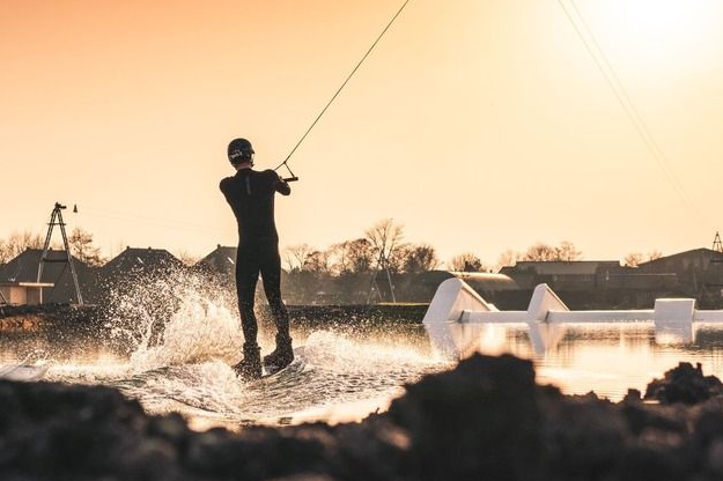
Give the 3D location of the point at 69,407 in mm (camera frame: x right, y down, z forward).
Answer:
(-1447, 831, 5788)

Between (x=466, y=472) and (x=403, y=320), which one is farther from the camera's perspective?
(x=403, y=320)

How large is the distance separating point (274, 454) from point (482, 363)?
0.99 meters

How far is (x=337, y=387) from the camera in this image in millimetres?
11144

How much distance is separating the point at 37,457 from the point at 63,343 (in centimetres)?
2472

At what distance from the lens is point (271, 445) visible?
4995 millimetres

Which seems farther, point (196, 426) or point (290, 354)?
point (290, 354)

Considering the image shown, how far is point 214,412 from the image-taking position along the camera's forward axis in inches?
373

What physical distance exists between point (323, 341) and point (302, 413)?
838cm

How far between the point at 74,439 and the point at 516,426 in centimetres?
186

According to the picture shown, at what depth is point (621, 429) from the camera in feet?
16.1

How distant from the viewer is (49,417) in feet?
19.0

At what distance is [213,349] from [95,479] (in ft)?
40.4

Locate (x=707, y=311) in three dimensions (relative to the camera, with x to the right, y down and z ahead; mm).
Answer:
(12789, 2641, 43297)

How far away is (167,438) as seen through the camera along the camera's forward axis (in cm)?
516

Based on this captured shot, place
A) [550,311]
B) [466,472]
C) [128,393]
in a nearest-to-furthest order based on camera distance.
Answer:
[466,472] → [128,393] → [550,311]

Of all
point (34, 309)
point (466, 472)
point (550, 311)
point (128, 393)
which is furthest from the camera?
point (34, 309)

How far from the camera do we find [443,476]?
4.23 m

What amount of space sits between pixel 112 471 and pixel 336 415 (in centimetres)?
394

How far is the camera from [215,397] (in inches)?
420

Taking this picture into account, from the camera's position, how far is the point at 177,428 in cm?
525

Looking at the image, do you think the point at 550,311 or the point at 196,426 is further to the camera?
the point at 550,311

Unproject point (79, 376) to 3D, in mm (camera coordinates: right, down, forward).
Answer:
(-3067, 1479, 12685)
